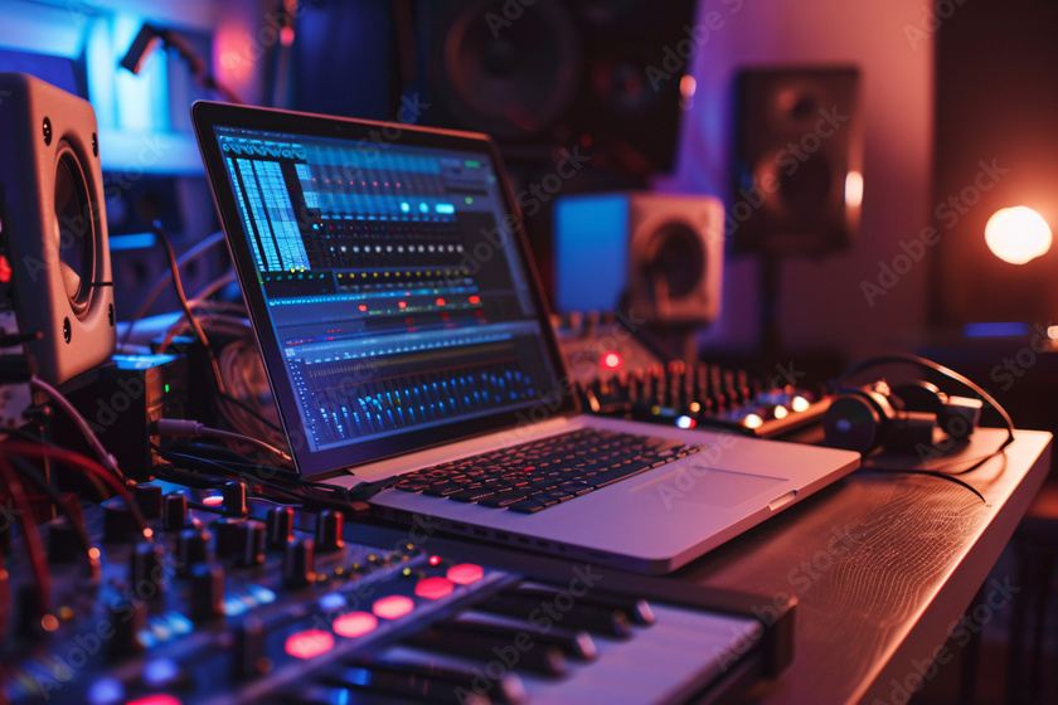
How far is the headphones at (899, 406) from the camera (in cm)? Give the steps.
Opposite edges: (824, 413), (996, 406)
Real size ≈ 19.5 cm
Apparent size = √((996 − 824)² + (413 − 406)²) = 172 px
Focal length ≈ 850 px
Depth = focal length × real size / apparent size = 850 × 19.5 / 172 = 96.4 cm
